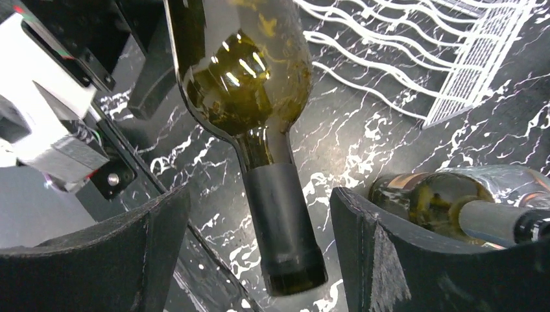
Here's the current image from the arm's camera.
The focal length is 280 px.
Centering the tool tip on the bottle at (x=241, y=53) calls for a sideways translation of 0.6 cm to the left.
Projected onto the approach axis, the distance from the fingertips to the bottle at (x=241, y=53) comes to 2.9 cm.
